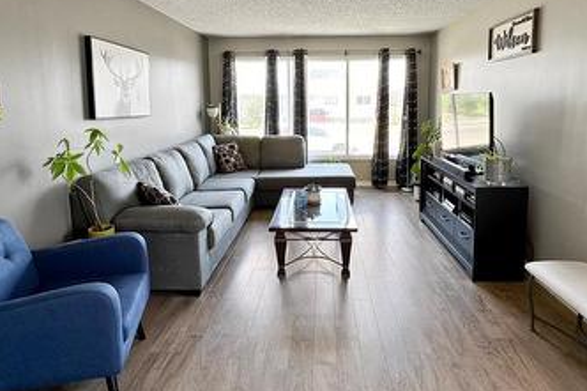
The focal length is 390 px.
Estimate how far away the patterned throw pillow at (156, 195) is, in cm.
309.4
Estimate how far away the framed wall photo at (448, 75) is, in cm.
514.3
